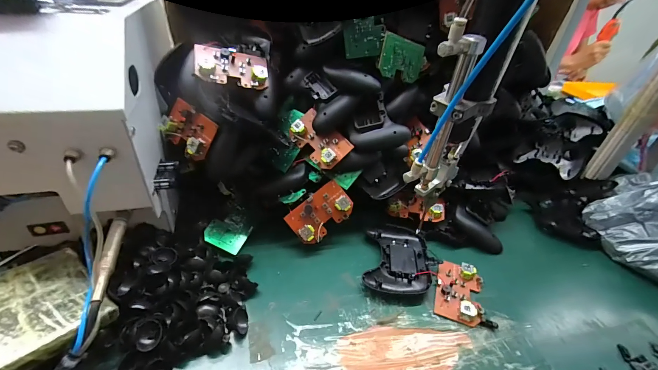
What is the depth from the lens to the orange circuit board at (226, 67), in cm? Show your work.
Edges: (194, 60), (268, 72)
Physical span across the line of sight ≈ 9.7 cm
Apparent span = √((268 − 194)² + (72 − 60)²) = 75 px
Focal length ≈ 310 px
Distance = focal length × physical span / apparent span = 310 × 9.7 / 75 = 40.1 cm
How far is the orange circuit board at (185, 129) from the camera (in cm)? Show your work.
Edges: (167, 118), (210, 146)
Physical span across the line of sight ≈ 6.6 cm
Apparent span = √((210 − 167)² + (146 − 118)²) = 51 px
Distance = focal length × physical span / apparent span = 310 × 6.6 / 51 = 40.1 cm
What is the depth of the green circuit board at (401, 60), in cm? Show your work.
Edges: (380, 52), (425, 64)
Physical span across the line of sight ≈ 6.7 cm
Apparent span = √((425 − 380)² + (64 − 52)²) = 47 px
Distance = focal length × physical span / apparent span = 310 × 6.7 / 47 = 44.2 cm
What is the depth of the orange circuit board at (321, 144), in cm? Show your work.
Edges: (296, 119), (339, 162)
Physical span across the line of sight ≈ 8.7 cm
Apparent span = √((339 − 296)² + (162 − 119)²) = 61 px
Distance = focal length × physical span / apparent span = 310 × 8.7 / 61 = 44.2 cm
